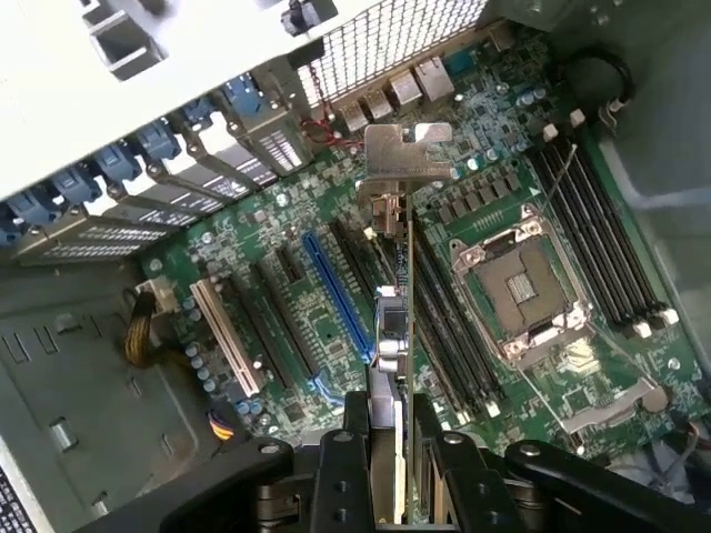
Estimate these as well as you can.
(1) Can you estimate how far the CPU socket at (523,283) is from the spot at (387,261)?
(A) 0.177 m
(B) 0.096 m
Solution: (B)
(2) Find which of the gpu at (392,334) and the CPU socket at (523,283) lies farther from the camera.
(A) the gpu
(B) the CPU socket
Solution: (B)
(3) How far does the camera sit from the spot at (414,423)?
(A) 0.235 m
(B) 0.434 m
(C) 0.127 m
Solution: (C)
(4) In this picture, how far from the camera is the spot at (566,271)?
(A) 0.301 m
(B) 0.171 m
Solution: (A)
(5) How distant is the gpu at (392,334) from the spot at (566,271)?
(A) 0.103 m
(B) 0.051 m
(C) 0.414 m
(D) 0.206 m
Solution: (D)
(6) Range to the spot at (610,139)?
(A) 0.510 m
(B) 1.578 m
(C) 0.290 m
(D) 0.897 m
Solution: (C)
